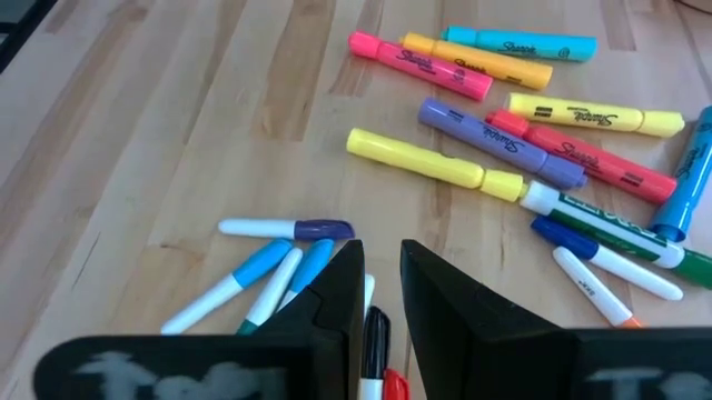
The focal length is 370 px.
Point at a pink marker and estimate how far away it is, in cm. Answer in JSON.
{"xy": [443, 72], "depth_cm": 27.7}
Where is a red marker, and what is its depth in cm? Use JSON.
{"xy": [641, 181], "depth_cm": 23.3}
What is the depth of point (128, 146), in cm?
27.3
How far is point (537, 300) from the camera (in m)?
0.215
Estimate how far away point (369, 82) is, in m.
0.295
